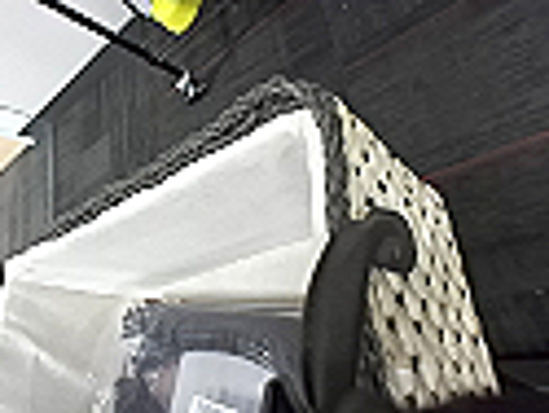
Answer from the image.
### Depth-wise, how much farther is the spot at (2, 235) than the spot at (107, 129)?
0.49 m

### From this vantage point, how far off is the spot at (28, 24)?
1.35 m

### Of the spot at (2, 129) and the spot at (111, 177), is the latter farther from the camera?
no

